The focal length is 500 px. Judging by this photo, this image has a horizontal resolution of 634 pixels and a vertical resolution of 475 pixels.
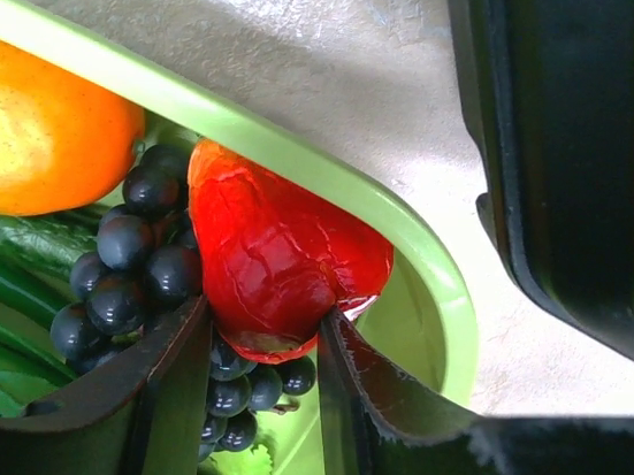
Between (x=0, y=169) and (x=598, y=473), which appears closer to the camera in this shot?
(x=598, y=473)

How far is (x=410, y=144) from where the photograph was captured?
188 mm

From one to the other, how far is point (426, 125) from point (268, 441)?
0.550 feet

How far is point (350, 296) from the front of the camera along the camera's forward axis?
0.134 meters

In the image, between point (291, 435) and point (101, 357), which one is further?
point (291, 435)

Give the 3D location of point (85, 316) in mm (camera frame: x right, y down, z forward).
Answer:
(-71, 24, 149)

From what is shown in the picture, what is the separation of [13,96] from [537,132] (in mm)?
133

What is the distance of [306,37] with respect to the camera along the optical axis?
0.172m

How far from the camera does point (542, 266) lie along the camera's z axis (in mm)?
80

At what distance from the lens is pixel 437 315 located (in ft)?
0.419

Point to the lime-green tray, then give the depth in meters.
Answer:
(313, 170), 0.110 meters

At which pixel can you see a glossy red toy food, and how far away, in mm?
(283,254), 126 mm

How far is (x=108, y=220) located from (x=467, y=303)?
0.109m

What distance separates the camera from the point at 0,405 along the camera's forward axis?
0.426ft

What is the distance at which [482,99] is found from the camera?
0.250 ft

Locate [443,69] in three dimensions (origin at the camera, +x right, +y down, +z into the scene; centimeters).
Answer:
(4.4, -5.9, 17.6)

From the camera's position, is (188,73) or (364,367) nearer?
(364,367)

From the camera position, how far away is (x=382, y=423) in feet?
0.210
